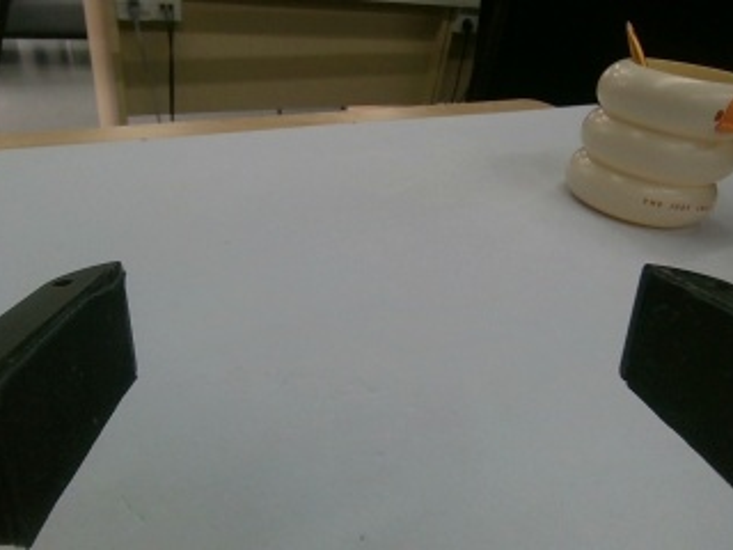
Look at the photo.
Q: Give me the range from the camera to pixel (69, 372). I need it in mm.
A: 69
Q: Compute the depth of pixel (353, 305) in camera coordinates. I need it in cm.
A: 24.7
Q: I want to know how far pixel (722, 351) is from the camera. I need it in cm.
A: 7.9
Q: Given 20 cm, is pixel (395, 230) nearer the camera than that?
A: no
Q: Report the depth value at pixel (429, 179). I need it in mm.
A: 394
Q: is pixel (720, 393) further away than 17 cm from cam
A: no
